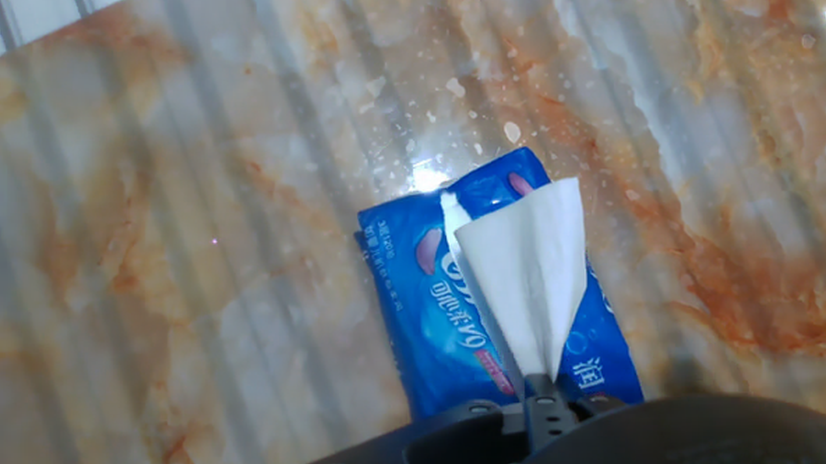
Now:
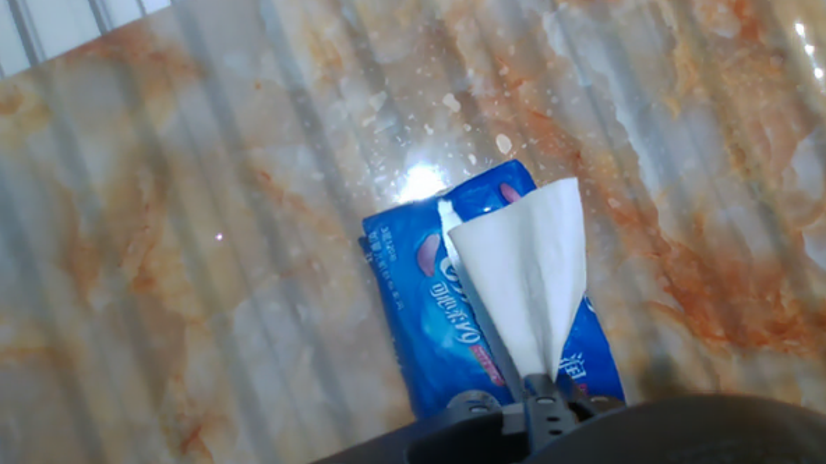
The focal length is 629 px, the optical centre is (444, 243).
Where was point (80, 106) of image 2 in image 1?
[58, 93]
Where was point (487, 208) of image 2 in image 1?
[495, 200]
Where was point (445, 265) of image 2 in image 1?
[447, 262]
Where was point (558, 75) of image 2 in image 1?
[571, 58]
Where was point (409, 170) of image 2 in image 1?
[410, 160]
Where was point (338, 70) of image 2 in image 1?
[333, 53]
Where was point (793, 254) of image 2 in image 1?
out of view
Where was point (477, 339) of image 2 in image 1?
[483, 343]
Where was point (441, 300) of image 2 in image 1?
[443, 300]
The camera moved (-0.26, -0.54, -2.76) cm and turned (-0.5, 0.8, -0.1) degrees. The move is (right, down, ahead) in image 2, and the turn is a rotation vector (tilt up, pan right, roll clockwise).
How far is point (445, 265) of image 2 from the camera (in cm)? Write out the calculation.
Match in image 1: (447, 262)
Lens distortion: small
With the camera's turn undone = (447, 262) rotated by (0.5, -0.8, 0.1) degrees = (438, 257)
Disparity in y = 257 - 265 = -8 px, too small to triangulate
Depth by eye ≈ 30.3 cm
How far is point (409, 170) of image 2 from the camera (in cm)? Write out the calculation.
Match in image 1: (410, 160)
Lens distortion: small
With the camera's turn undone = (410, 160) rotated by (0.5, -0.8, 0.1) degrees = (401, 154)
Disparity in y = 154 - 170 = -16 px
Pixels from centre = 154 - 243 = -89 px
Depth = (focal length × move down - pixels from centre × move ahead) / disparity = (629 × (-0.54) - (-89) × (-2.76)) / (-16) = (-339.66 - 245.64) / (-16) = -585.3 / (-16) = 36.6 cm
